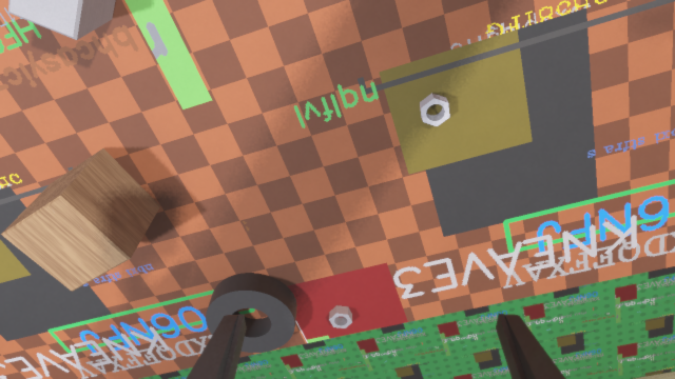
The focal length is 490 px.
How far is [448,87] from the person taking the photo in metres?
0.29

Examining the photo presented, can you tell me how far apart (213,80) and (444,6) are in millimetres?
138

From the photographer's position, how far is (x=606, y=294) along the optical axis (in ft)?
5.18

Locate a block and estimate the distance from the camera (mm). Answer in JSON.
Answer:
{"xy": [84, 221], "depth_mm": 278}

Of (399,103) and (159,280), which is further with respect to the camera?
(159,280)

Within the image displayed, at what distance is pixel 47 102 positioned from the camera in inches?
11.90

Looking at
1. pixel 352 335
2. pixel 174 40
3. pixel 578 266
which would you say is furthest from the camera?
pixel 352 335

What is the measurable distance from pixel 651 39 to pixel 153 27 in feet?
0.91

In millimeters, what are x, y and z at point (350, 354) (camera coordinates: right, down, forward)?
(47, 588, 1757)

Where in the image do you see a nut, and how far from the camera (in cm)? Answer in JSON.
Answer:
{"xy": [440, 116], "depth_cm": 29.7}

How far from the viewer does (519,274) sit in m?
0.37

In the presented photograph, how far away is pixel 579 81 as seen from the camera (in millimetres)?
289

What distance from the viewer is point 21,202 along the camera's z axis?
1.125 ft

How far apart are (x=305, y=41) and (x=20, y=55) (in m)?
0.17

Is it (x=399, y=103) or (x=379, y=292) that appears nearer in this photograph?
(x=399, y=103)

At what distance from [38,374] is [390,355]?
1.45 m

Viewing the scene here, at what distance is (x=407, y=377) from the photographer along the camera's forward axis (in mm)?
1820

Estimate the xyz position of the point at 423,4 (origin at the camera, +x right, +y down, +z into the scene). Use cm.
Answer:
(4.7, -10.0, 26.7)

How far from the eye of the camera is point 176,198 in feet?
1.11
